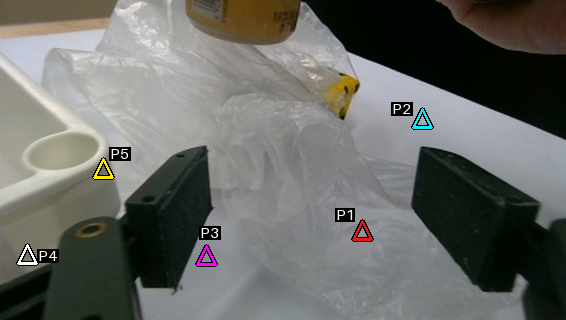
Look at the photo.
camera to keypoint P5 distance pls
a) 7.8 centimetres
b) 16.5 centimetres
a) 7.8 centimetres
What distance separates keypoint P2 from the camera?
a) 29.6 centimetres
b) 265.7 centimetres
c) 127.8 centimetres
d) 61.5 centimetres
a) 29.6 centimetres
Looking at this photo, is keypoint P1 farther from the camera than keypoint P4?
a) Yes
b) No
a) Yes
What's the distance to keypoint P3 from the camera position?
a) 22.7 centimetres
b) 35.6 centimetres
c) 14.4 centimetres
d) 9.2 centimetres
c) 14.4 centimetres
